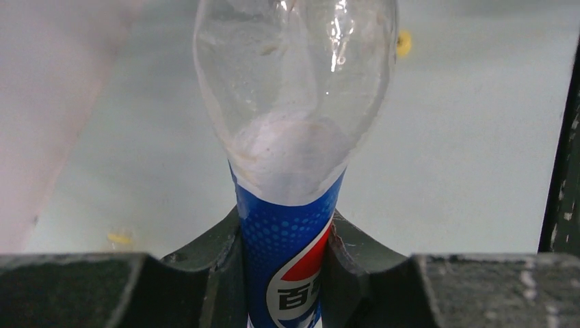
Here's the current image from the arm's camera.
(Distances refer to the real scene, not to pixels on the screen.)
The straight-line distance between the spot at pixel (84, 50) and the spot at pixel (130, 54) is 0.08 m.
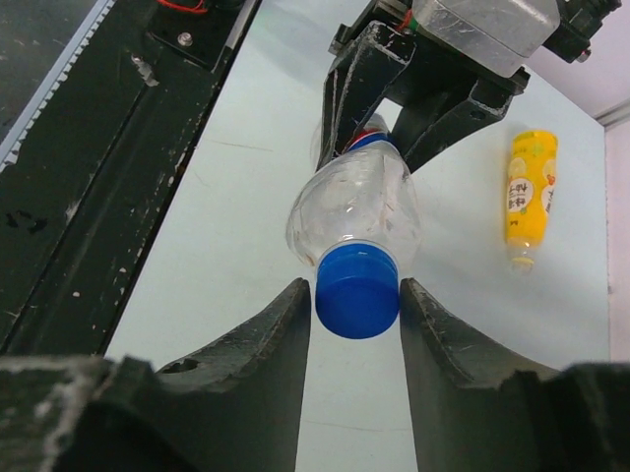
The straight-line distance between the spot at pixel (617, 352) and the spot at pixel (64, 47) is 0.86 m.
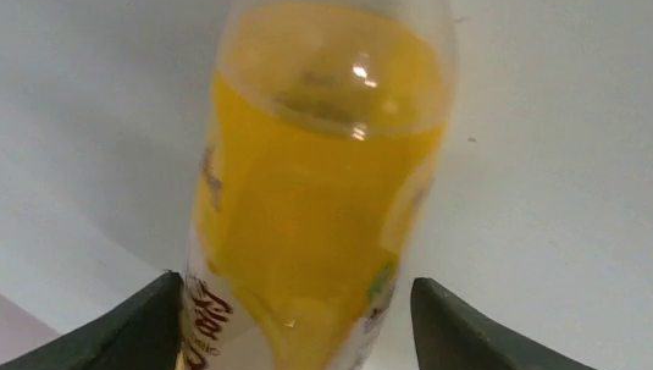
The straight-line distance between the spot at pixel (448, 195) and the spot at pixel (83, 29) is 0.12 m.
